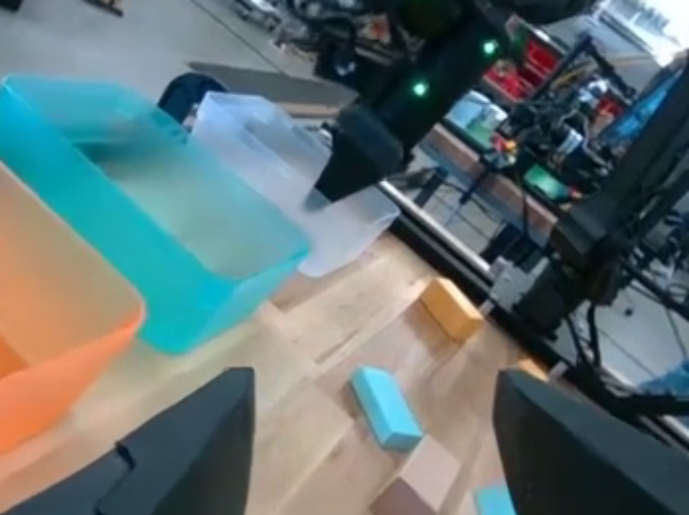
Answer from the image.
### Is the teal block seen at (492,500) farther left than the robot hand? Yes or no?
No

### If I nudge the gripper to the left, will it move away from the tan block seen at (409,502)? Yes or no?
Yes

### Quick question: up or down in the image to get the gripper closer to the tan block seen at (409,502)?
down

